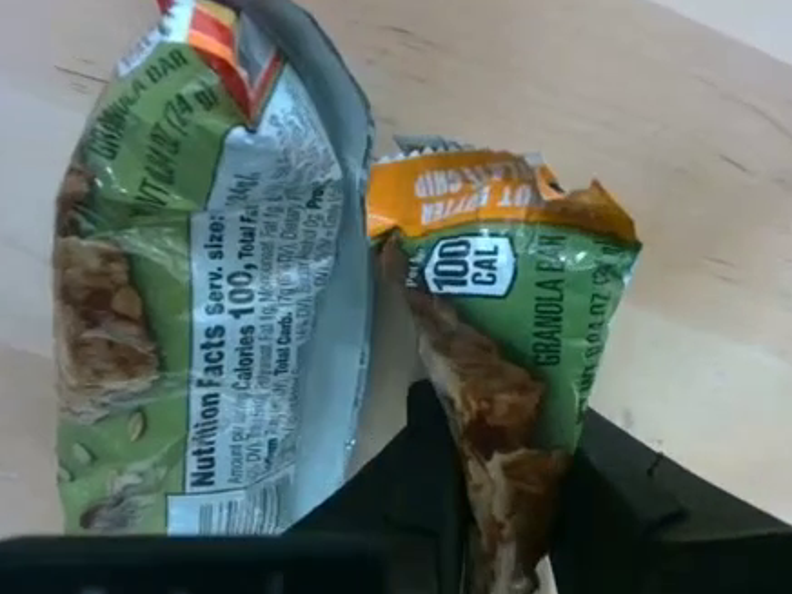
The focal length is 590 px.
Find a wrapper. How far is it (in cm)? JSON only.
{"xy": [213, 298], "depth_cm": 7.9}
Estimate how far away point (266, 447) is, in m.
0.094
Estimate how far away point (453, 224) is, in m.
0.072
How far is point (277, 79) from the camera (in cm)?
7.2
